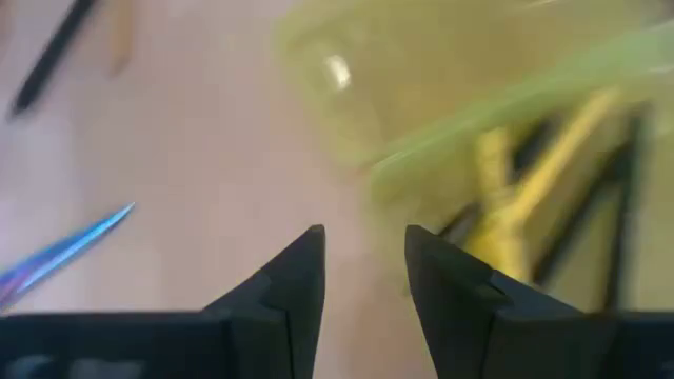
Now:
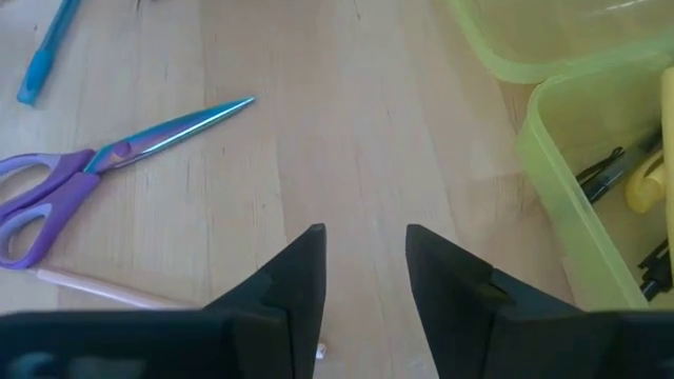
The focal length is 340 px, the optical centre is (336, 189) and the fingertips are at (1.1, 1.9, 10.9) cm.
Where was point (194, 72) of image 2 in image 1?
[75, 185]
